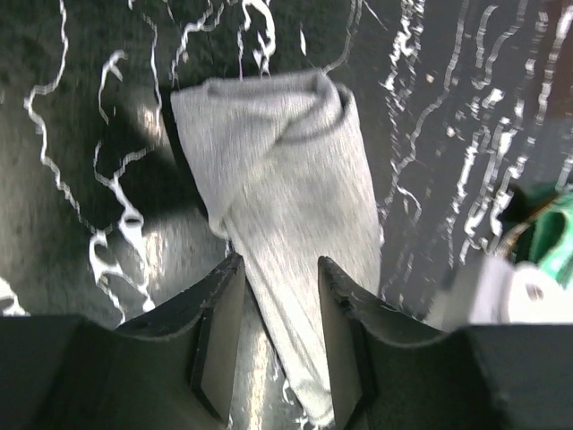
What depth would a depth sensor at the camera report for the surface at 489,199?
Somewhere near 319 mm.

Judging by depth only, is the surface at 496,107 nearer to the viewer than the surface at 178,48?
no

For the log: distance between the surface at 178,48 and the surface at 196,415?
Around 139 mm, point to point.

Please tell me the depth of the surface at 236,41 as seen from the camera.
Roughly 159 mm.

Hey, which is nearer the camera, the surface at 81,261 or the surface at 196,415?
the surface at 196,415

